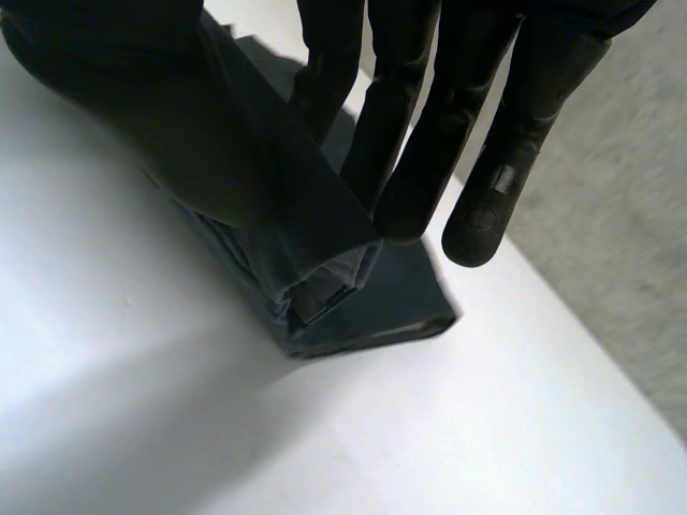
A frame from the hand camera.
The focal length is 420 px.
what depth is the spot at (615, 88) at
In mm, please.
591 mm
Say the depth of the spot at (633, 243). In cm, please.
61.6 cm
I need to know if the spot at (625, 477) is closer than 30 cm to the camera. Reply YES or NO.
NO
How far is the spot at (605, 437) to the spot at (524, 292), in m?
0.213 m
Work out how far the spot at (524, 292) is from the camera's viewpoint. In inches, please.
25.0 in
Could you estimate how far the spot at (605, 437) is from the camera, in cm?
50.4 cm
